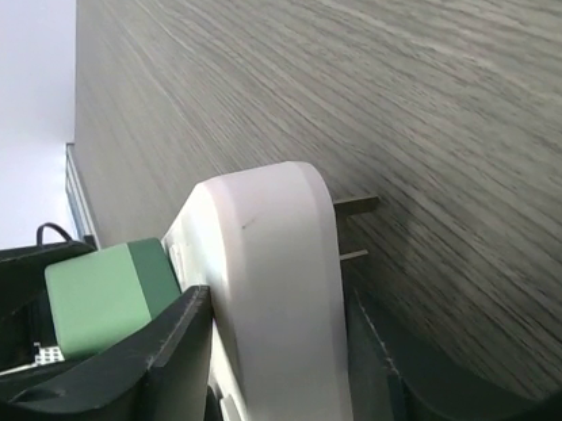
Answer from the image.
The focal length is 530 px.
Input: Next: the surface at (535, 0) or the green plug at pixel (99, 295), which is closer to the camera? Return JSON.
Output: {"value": "surface at (535, 0)"}
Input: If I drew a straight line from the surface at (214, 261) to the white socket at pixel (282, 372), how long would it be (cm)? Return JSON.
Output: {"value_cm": 3.3}
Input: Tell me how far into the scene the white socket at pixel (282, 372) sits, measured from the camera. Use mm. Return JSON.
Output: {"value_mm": 131}
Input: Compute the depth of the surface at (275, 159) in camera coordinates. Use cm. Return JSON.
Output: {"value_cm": 20.5}
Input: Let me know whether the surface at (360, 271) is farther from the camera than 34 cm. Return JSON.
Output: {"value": false}
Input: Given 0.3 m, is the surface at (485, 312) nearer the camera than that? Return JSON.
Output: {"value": true}
